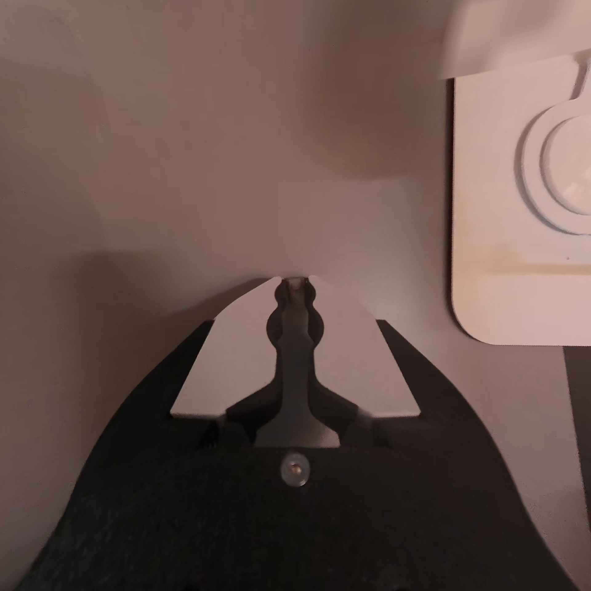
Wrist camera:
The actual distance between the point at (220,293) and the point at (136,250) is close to 5.3 centimeters.
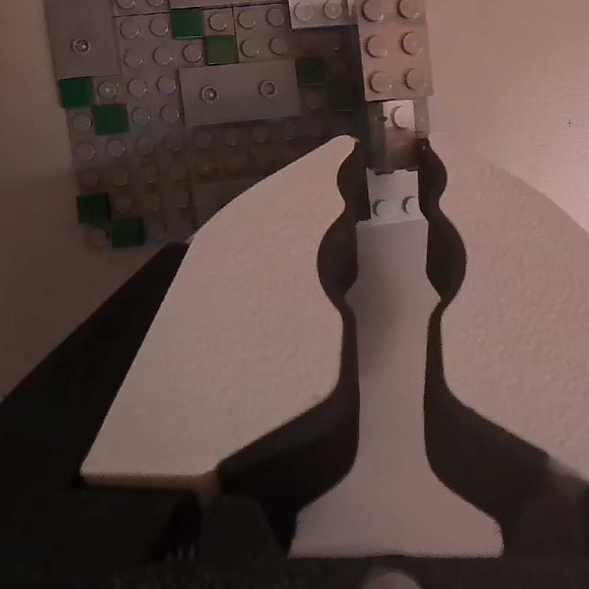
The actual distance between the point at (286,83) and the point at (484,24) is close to 6.1 centimeters.
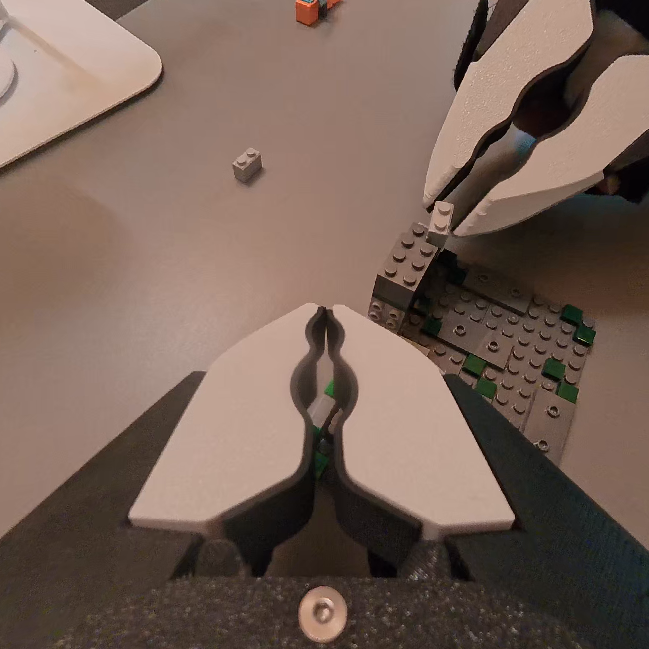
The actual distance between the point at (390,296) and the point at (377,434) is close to 9.3 centimeters.
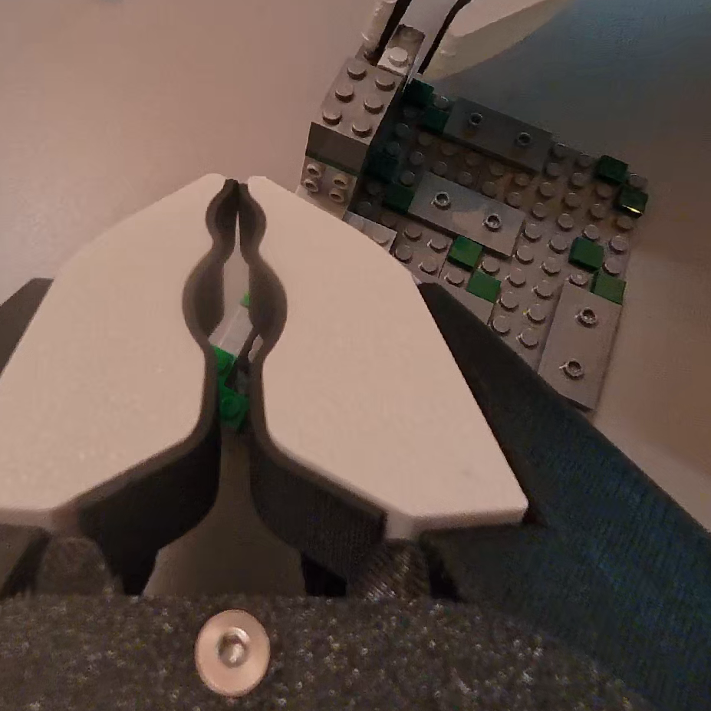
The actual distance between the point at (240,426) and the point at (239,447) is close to 0.5 centimeters.
